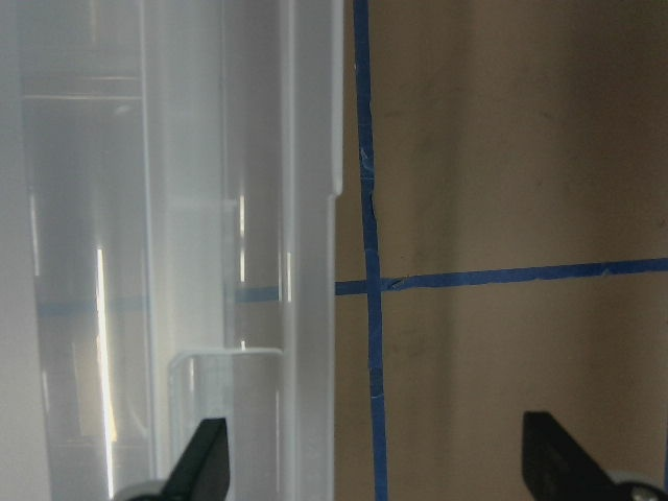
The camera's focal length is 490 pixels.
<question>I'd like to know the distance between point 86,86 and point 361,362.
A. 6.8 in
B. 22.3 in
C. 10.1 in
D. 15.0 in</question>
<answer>C. 10.1 in</answer>
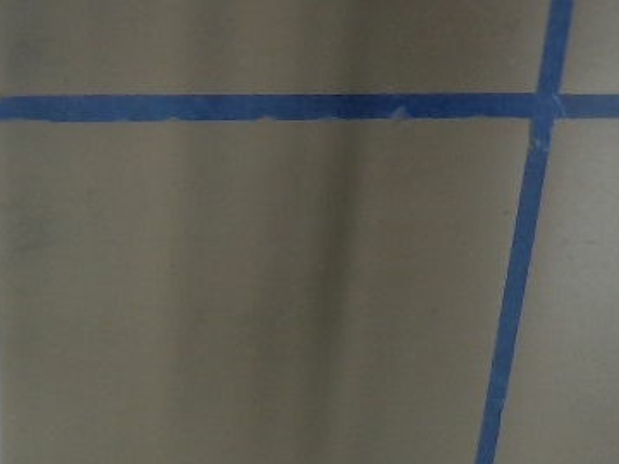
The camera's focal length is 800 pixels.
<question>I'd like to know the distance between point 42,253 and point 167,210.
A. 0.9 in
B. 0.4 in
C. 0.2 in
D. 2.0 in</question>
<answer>D. 2.0 in</answer>
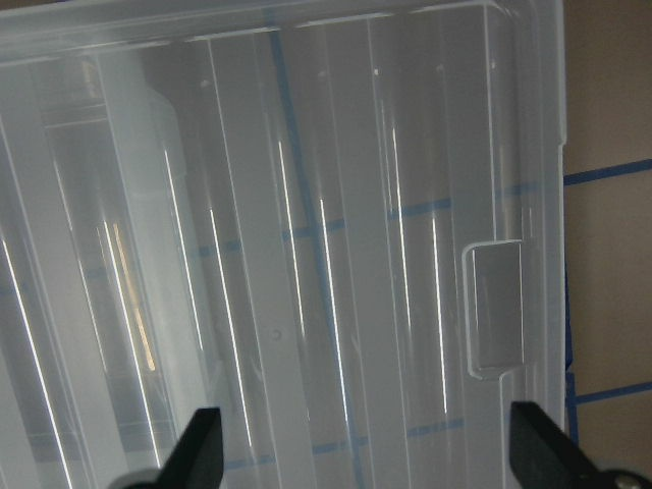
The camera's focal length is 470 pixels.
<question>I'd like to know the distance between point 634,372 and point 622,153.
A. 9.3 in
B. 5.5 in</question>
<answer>A. 9.3 in</answer>
